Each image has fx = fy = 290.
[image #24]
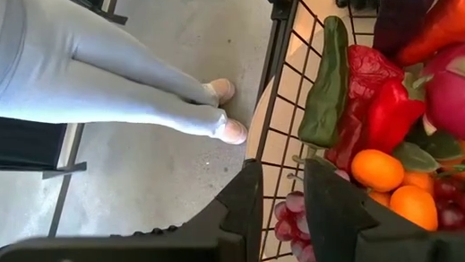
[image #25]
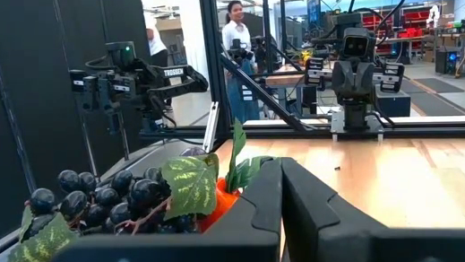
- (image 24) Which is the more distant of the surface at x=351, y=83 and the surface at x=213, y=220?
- the surface at x=351, y=83
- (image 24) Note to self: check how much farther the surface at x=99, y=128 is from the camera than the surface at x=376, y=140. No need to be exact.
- 5 ft
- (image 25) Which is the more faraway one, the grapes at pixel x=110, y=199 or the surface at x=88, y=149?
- the surface at x=88, y=149
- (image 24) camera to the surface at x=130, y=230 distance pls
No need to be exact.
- 5 ft
